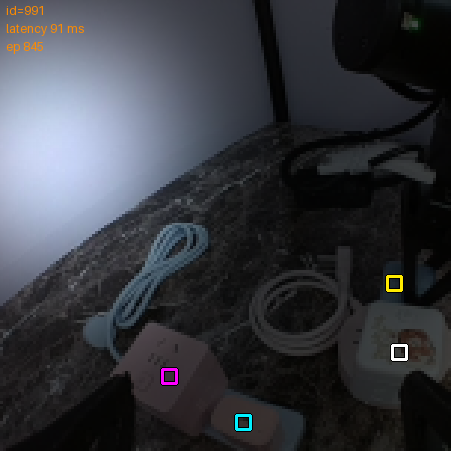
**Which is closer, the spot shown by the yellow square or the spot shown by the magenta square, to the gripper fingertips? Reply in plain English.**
Nearer: the spot shown by the magenta square

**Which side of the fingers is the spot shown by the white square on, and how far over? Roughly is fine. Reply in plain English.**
Roughly 8 cm to the right.

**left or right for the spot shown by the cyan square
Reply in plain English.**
left

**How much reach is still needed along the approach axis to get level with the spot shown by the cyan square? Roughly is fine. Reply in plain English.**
The spot shown by the cyan square is 5 cm ahead.

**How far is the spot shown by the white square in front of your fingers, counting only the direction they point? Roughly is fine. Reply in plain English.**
I'd say 7 cm.

